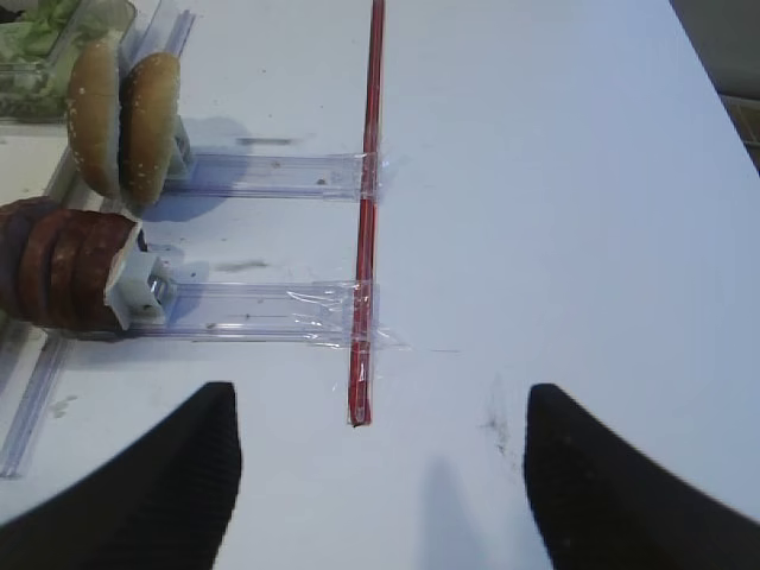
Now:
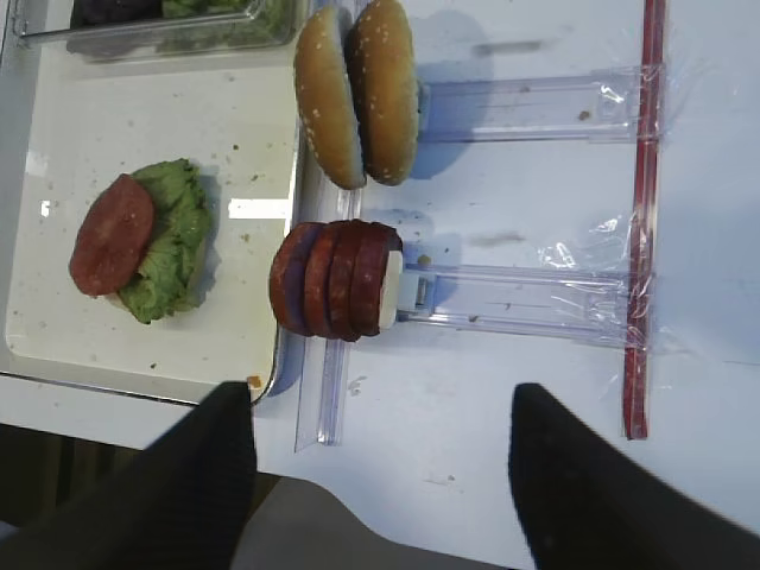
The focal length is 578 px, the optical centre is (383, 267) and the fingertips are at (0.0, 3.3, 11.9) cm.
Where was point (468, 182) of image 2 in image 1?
[222, 224]
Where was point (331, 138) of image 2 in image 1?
[91, 111]
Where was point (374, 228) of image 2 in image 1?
[118, 216]
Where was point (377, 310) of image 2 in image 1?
[104, 277]
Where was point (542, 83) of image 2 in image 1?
[289, 162]
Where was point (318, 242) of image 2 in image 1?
[55, 212]
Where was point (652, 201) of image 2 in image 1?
[372, 237]
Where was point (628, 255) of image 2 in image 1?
[355, 276]
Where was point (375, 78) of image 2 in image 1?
[144, 83]
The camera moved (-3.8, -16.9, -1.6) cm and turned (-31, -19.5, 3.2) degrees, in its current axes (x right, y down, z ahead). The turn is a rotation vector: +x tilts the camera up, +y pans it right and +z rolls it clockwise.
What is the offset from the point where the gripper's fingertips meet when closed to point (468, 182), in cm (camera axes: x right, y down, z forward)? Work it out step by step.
Same point in image 1: (222, 224)
Lens distortion: small
Without the rotation = (222, 224) rotated by (31, 19.5, -3.2) degrees = (403, -129)
Parallax in y = -129 - 182 = -311 px
Pixels from centre = -129 - 267 = -396 px
Depth = (focal length * move down - pixels from centre * move ahead) / parallax = (578 * (-16.9) - (-396) * (-1.6)) / (-311) = (-9768.2 - 633.6) / (-311) = -10401.8 / (-311) = 33.4 cm
Right of the camera = (x - centre x) * depth / focal length = (468 - 383) * 33.4 / 578 = 4.9 cm
Down from the camera = (y - centre y) * depth / focal length = (182 - 267) * 33.4 / 578 = -4.9 cm
From the fingertips = (right, down, depth) - fingertips = (4.9, -4.9, 33.4) - (0.0, 3.3, 11.9) = (4.9, -8.2, 21.5) cm
Between the fingers? no
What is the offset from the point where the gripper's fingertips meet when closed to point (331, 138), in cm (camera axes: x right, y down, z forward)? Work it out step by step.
Same point in image 1: (91, 111)
Lens distortion: small
Without the rotation = (91, 111) rotated by (31, 19.5, -3.2) degrees = (237, -261)
Parallax in y = -261 - 138 = -399 px
Pixels from centre = -261 - 267 = -528 px
Depth = (focal length * move down - pixels from centre * move ahead) / parallax = (578 * (-16.9) - (-528) * (-1.6)) / (-399) = (-9768.2 - 844.8) / (-399) = -10613 / (-399) = 26.6 cm
Right of the camera = (x - centre x) * depth / focal length = (331 - 383) * 26.6 / 578 = -2.4 cm
Down from the camera = (y - centre y) * depth / focal length = (138 - 267) * 26.6 / 578 = -5.9 cm
From the fingertips = (right, down, depth) - fingertips = (-2.4, -5.9, 26.6) - (0.0, 3.3, 11.9) = (-2.4, -9.2, 14.7) cm
Between the fingers? no
